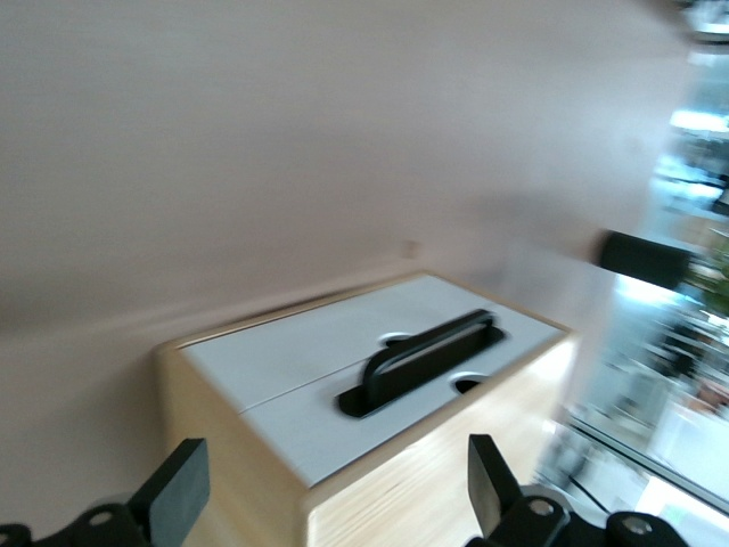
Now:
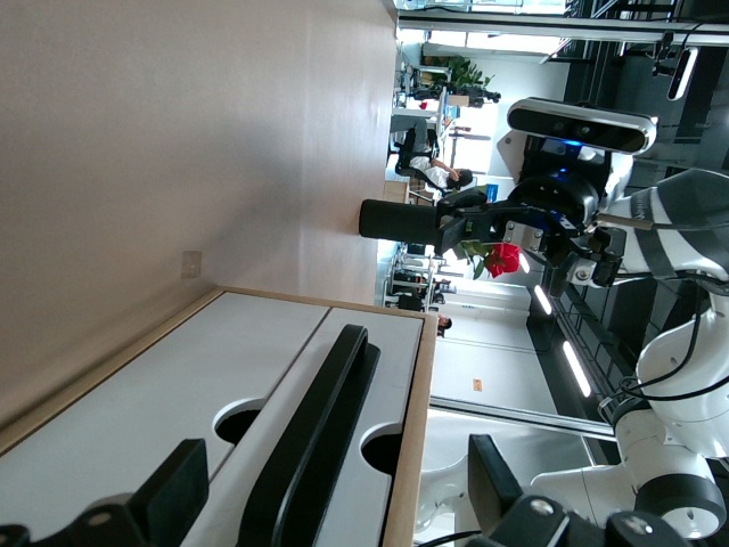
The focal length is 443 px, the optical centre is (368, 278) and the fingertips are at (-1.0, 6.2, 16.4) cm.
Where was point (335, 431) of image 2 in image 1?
[438, 363]
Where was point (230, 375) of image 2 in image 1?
[402, 319]
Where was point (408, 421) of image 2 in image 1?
[491, 377]
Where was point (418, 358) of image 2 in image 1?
[532, 351]
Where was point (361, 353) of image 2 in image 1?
[486, 331]
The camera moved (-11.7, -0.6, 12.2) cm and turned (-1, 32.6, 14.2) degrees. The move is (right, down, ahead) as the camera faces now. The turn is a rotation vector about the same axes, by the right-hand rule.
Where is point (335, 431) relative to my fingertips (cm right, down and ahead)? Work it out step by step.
Same point in image 1: (438, 363)
Lens distortion: small
With the camera's turn undone = (438, 363) rotated by (1, -32.6, -14.2) degrees = (198, 372)
Disparity in x = 198 − 335 = -137 px
Pixels from centre = 198 − 368 = -170 px
Depth = (focal length × move right − pixels from centre × move ahead) ÷ disparity = (443 × (-11.7) − (-170) × 12.2) ÷ (-137) = (-5183.1 − (-2074)) ÷ (-137) = -3109.1 ÷ (-137) = 22.7 cm
Right of the camera = (x − centre x) × depth ÷ focal length = (335 − 368) × 22.7 ÷ 443 = -1.7 cm
Down from the camera = (y − centre y) × depth ÷ focal length = (431 − 278) × 22.7 ÷ 443 = 7.8 cm
From the fingertips = (right, down, depth) − fingertips = (-1.7, 7.8, 22.7) − (-1.0, 6.2, 16.4) = (-0.7, 1.6, 6.3) cm
If I closed now, would that point be between the fingertips? no
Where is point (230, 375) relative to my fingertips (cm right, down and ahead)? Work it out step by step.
Same point in image 1: (402, 319)
Lens distortion: small
With the camera's turn undone = (402, 319) rotated by (1, -32.6, -14.2) degrees = (144, 339)
Disparity in x = 144 − 230 = -86 px
Pixels from centre = 144 − 368 = -224 px
Depth = (focal length × move right − pixels from centre × move ahead) ÷ disparity = (443 × (-11.7) − (-224) × 12.2) ÷ (-86) = (-5183.1 − (-2732.8)) ÷ (-86) = -2450.3 ÷ (-86) = 28.5 cm
Right of the camera = (x − centre x) × depth ÷ focal length = (230 − 368) × 28.5 ÷ 443 = -8.9 cm
Down from the camera = (y − centre y) × depth ÷ focal length = (375 − 278) × 28.5 ÷ 443 = 6.2 cm
From the fingertips = (right, down, depth) − fingertips = (-8.9, 6.2, 28.5) − (-1.0, 6.2, 16.4) = (-7.9, 0.0, 12.1) cm
If I closed now, would that point be between the fingertips? no
